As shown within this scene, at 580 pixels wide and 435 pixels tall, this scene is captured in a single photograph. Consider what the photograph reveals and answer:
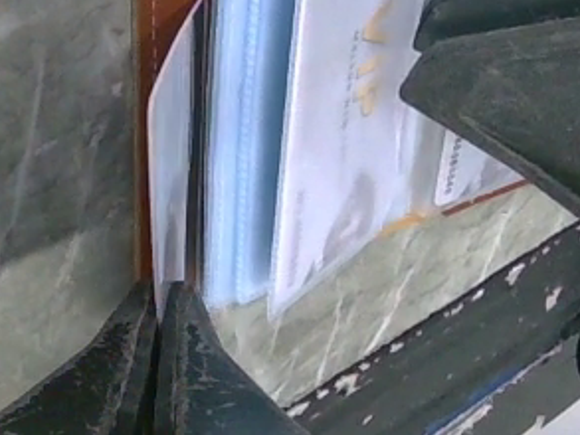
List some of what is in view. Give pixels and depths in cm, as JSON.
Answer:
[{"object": "silver-grey credit card", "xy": [173, 153], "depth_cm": 15.0}]

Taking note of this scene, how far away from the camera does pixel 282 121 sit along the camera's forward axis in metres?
0.166

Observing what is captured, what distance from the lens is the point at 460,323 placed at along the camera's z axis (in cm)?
28.4

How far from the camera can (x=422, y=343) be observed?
273 millimetres

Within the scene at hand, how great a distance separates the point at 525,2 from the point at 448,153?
4.9 centimetres

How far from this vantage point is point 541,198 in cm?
28.2

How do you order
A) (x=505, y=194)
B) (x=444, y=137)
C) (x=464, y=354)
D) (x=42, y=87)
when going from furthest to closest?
(x=464, y=354) → (x=505, y=194) → (x=444, y=137) → (x=42, y=87)

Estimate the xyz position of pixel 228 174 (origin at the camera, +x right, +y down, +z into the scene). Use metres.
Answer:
(-0.013, -0.009, 0.165)

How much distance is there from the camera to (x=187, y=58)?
0.148 metres

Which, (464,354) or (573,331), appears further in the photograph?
(573,331)

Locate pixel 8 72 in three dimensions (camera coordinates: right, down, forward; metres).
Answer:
(-0.049, -0.026, 0.131)

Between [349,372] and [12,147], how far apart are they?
14.8 cm

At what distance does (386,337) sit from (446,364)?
4.6 cm

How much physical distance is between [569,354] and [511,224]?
0.110 metres

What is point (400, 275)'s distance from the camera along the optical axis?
9.69 inches

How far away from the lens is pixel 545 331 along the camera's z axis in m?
0.336

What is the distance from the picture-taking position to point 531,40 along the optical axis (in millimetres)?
146

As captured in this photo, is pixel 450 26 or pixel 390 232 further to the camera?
pixel 390 232
